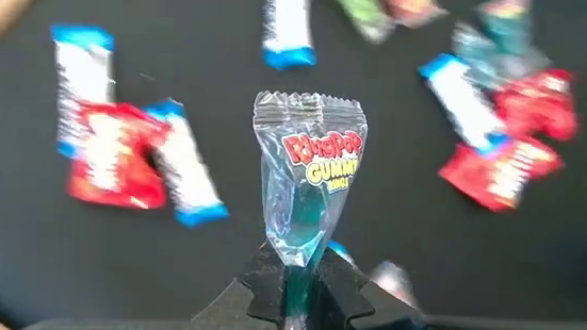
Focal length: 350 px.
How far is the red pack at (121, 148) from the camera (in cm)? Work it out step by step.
Actual span ≈ 7.4 cm
Endpoints: (115, 204), (127, 105)
Span in pixels = √((127 - 115)² + (204 - 105)²) = 100 px
Depth = focal length · actual span / span in pixels = 350 · 7.4 / 100 = 25.9 cm
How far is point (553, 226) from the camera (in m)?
0.34
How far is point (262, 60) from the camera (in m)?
0.28
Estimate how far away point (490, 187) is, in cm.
31.2
